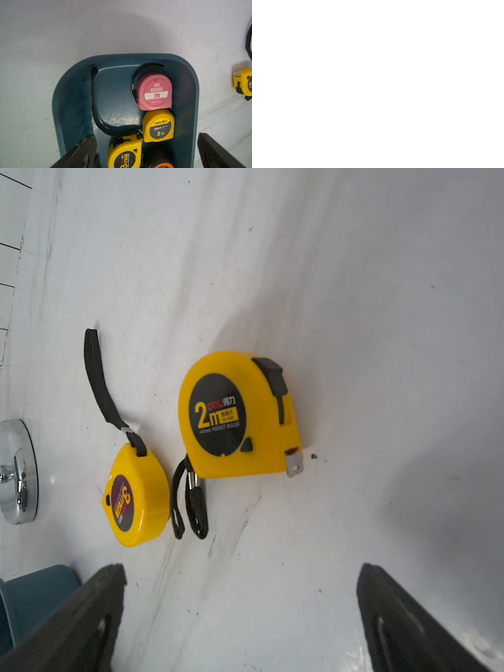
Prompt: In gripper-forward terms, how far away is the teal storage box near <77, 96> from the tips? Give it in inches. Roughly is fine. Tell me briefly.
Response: Looks like 2 inches.

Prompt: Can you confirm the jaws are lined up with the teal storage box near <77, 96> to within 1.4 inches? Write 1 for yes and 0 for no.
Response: 0

